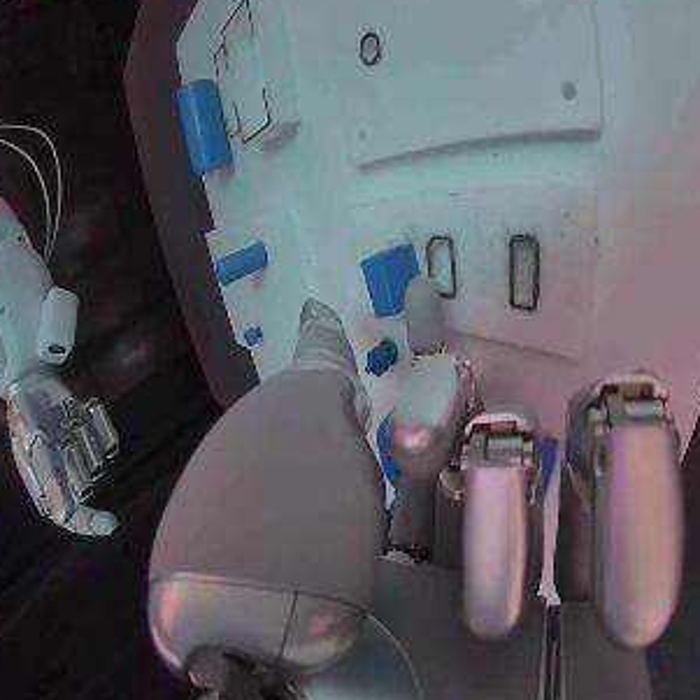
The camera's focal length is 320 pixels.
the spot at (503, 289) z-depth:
0.119 m.
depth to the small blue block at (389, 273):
0.135 m.
